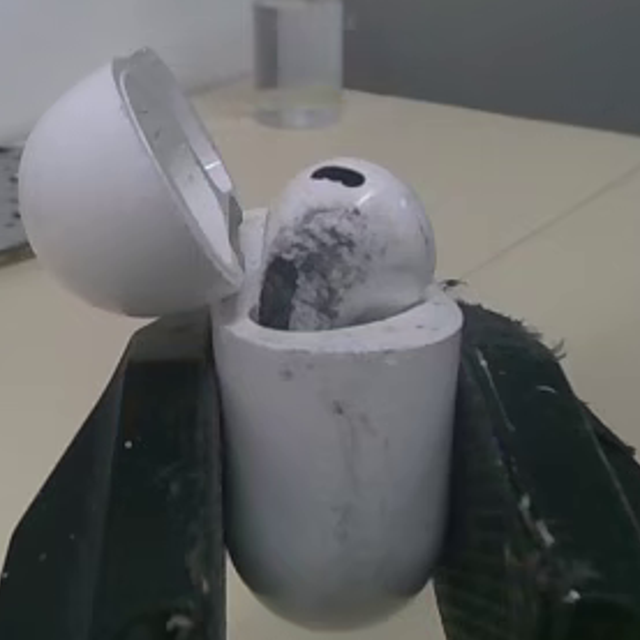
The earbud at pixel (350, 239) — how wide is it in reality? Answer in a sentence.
I'd say 1.4 cm.

